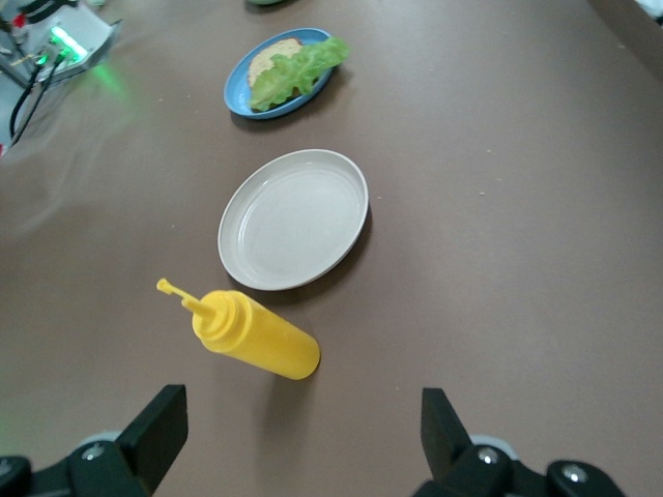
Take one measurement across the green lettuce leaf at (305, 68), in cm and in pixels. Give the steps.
True span: about 15.5 cm
Edge pixels: (252, 90), (348, 51)
Span in pixels = sqrt((348 - 252)^2 + (90 - 51)^2) = 104 px
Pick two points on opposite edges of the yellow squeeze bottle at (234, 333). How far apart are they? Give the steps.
True span: about 4.5 cm
Edge pixels: (227, 354), (247, 296)
Span in pixels = sqrt((247 - 227)^2 + (354 - 296)^2) = 61 px
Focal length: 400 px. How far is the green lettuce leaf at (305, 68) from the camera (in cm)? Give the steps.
Distance from the camera = focal length * true span / span in pixels = 400 * 15.5 / 104 = 59.6 cm
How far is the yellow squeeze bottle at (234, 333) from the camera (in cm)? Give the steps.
Distance from the camera = focal length * true span / span in pixels = 400 * 4.5 / 61 = 29.5 cm
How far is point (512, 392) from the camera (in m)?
0.332
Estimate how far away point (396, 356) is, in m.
0.380
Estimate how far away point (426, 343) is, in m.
0.377
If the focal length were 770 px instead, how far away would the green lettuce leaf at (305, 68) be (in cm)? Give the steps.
Distance from the camera = focal length * true span / span in pixels = 770 * 15.5 / 104 = 114.8 cm
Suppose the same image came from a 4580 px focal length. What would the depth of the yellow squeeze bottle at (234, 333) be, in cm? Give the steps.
Distance from the camera = focal length * true span / span in pixels = 4580 * 4.5 / 61 = 337.9 cm
